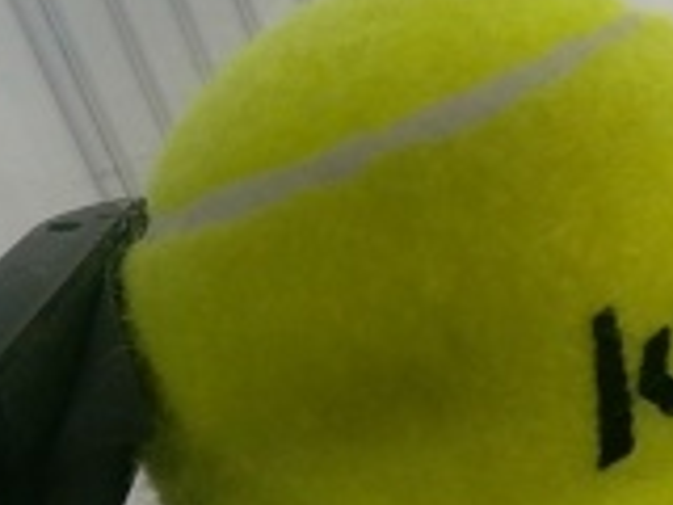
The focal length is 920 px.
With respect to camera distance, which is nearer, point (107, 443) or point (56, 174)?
point (107, 443)

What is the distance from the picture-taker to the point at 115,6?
16.0 centimetres

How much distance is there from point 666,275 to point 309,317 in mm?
30

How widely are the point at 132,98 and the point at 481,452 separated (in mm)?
106

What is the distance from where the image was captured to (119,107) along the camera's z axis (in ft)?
0.525

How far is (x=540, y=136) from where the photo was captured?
7.4 cm

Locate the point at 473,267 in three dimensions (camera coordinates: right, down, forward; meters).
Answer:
(0.011, 0.001, 0.072)

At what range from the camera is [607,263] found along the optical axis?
0.235 ft

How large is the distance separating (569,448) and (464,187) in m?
0.023

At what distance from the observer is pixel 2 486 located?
0.250 feet

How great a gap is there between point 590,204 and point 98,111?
0.108 meters

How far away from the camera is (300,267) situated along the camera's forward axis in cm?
7.7

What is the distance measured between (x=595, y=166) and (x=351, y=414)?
0.094 feet

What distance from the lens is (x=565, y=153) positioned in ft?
0.241

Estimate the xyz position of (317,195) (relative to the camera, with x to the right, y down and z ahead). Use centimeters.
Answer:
(-0.1, -0.5, 7.7)

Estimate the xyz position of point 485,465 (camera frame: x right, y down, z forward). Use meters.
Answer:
(0.013, 0.018, 0.074)

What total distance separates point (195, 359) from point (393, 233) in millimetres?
22

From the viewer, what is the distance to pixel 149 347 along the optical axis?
8.8 cm

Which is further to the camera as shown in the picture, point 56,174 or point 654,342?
point 56,174

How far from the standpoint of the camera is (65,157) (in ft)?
0.524
